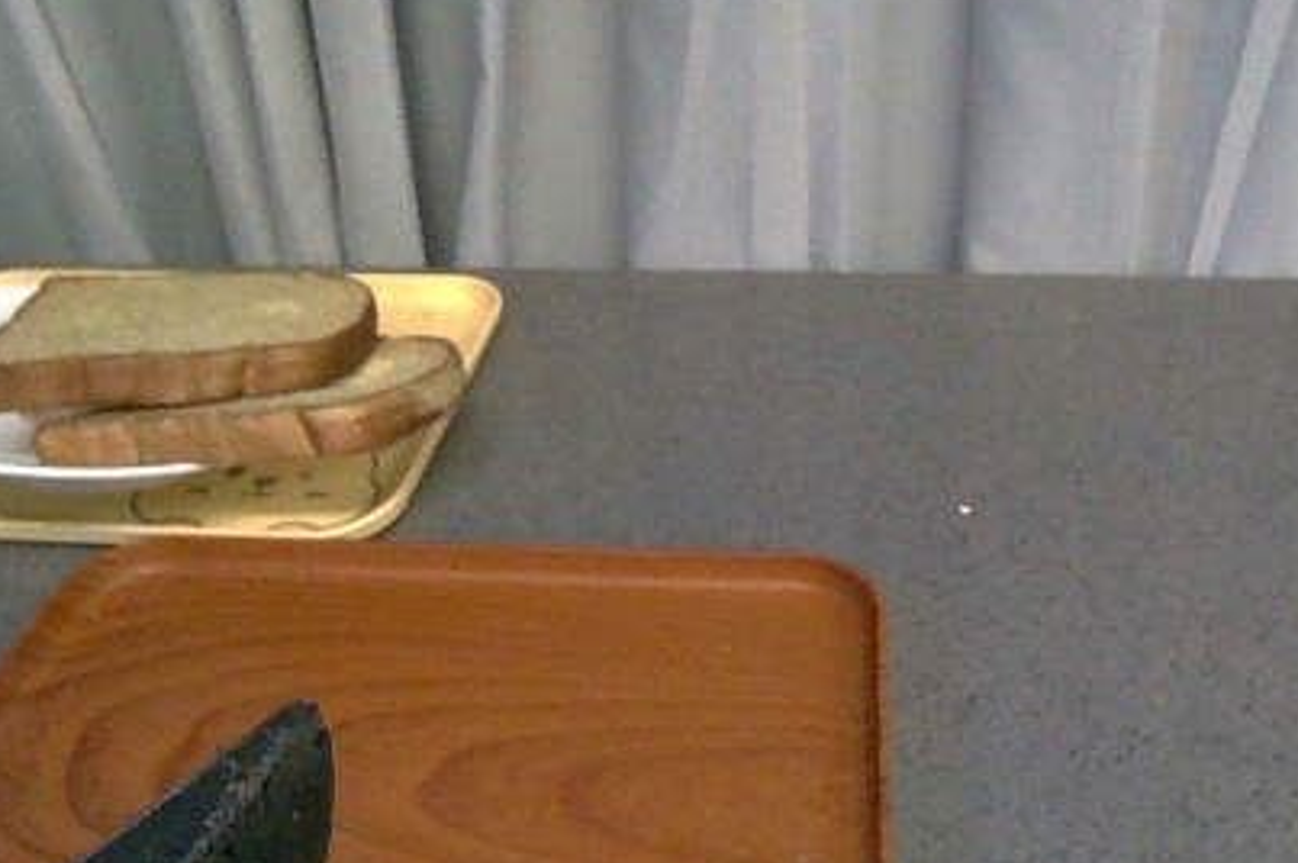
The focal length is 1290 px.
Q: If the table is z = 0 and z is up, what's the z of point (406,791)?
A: 0.0 centimeters
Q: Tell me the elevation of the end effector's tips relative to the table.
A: 24.1 centimeters
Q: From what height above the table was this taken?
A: 31.6 centimeters
